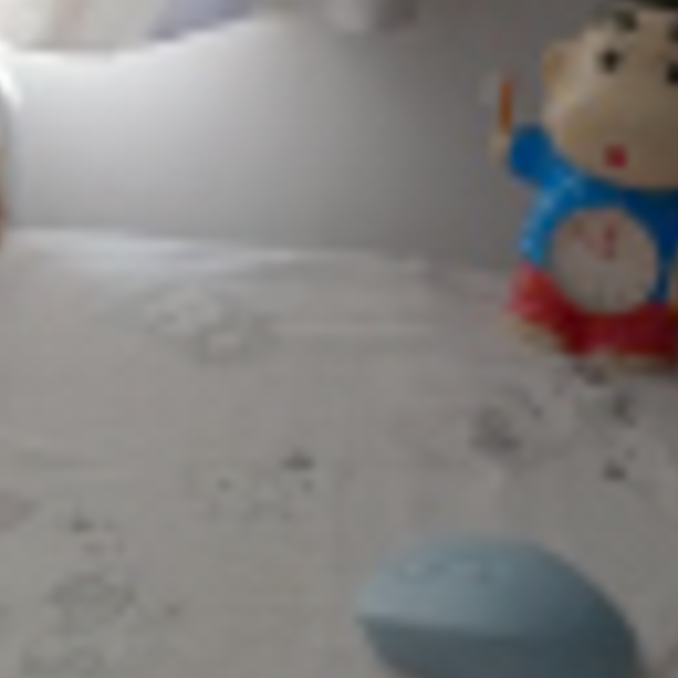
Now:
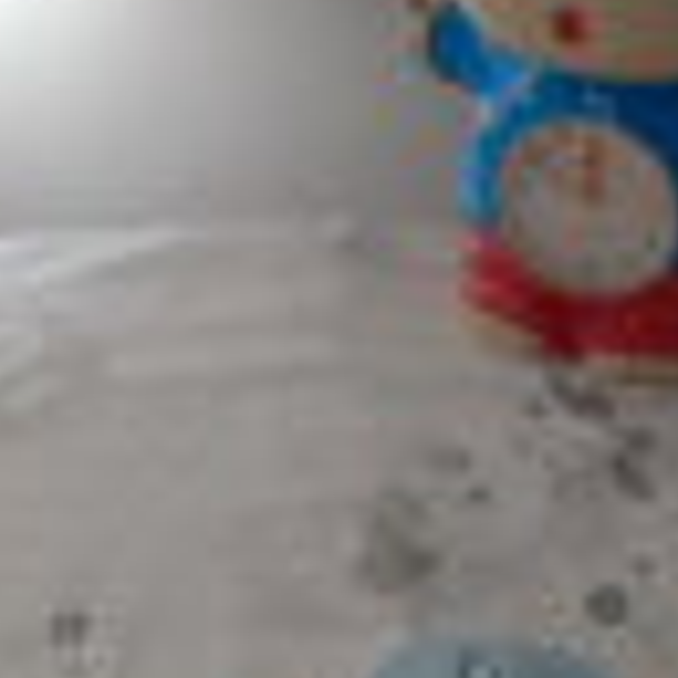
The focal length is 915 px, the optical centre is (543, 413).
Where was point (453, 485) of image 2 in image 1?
[523, 407]
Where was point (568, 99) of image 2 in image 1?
[603, 196]
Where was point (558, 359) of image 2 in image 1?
[572, 352]
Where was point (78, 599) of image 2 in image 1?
[302, 449]
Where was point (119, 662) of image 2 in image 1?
[338, 478]
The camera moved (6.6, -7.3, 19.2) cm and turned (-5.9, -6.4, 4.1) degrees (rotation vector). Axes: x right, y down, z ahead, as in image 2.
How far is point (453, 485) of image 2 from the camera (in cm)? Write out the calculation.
In image 1: (523, 407)
Lens distortion: small
With the camera's turn undone = (523, 407) rotated by (5.9, 6.4, -4.1) degrees = (622, 310)
Disparity in y = 310 - 485 = -175 px
Pixels from centre = 310 - 413 = -103 px
Depth = (focal length · move down - pixels from centre · move ahead) / disparity = (915 · (-7.3) - (-103) · 19.2) / (-175) = (-6679.5 - (-1977.6)) / (-175) = -4701.9 / (-175) = 26.9 cm
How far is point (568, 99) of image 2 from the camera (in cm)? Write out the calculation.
In image 1: (603, 196)
Lens distortion: too large to triangulate
Depth ≈ 26.9 cm
